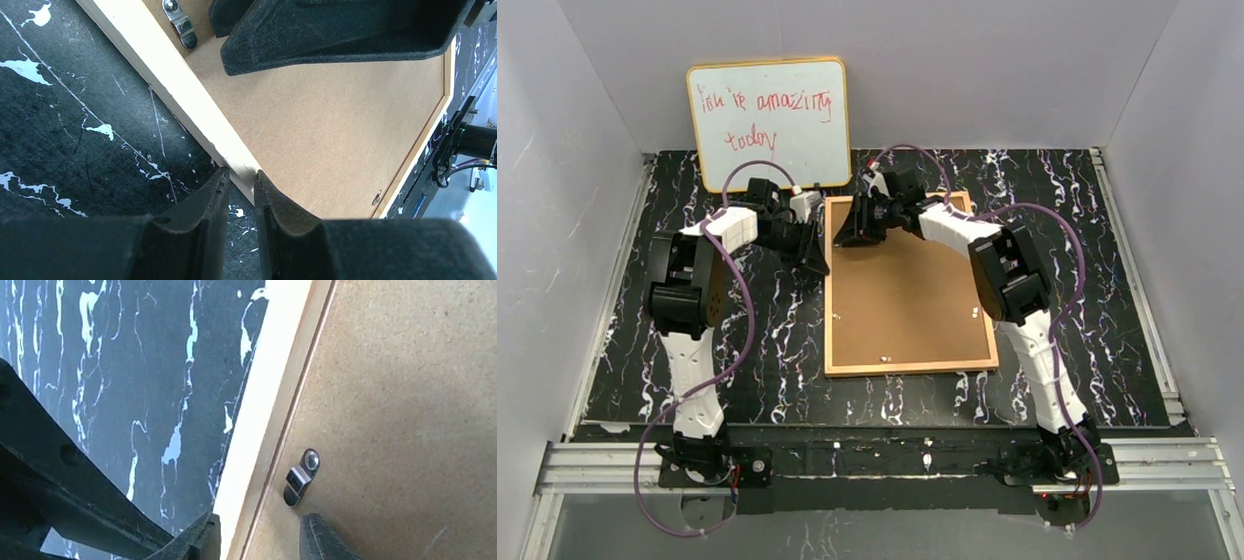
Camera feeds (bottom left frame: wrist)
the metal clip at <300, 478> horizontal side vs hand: right
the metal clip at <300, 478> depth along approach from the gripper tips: 0.013 m
